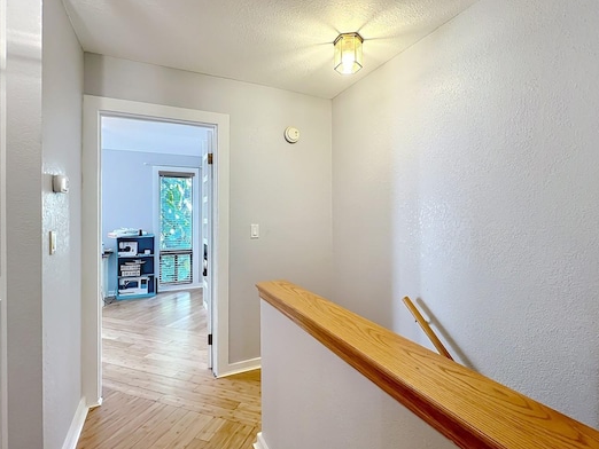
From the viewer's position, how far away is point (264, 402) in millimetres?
1621

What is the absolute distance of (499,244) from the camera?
1.53m

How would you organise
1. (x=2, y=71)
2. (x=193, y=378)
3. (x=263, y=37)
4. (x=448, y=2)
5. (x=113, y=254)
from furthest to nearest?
(x=113, y=254) → (x=193, y=378) → (x=263, y=37) → (x=448, y=2) → (x=2, y=71)

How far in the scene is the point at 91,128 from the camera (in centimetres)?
203

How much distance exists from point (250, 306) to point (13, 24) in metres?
2.18

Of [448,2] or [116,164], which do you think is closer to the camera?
[448,2]

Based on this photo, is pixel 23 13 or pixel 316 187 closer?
pixel 23 13

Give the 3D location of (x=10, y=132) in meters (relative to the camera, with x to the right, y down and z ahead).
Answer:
(-1.18, -0.38, 1.23)

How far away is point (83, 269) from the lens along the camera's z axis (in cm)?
200

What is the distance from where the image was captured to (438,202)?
1860 millimetres

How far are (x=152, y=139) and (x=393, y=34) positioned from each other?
3.71m

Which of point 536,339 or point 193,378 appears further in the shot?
point 193,378

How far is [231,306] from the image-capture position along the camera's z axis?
252 centimetres

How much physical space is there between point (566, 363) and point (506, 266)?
0.44 meters

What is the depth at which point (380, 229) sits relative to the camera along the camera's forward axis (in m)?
2.33

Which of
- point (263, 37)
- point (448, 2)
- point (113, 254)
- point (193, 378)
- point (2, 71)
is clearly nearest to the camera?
point (2, 71)

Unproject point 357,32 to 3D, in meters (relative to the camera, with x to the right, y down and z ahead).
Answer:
(0.35, -1.17, 1.85)

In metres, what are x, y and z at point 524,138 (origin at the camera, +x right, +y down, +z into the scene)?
(1.03, -0.40, 1.41)

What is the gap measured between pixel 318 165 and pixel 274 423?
2.06 m

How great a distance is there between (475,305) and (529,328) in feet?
0.85

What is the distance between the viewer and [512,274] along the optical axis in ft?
4.86

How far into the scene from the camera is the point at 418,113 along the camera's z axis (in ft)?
6.47

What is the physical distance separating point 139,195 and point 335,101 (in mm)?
3862
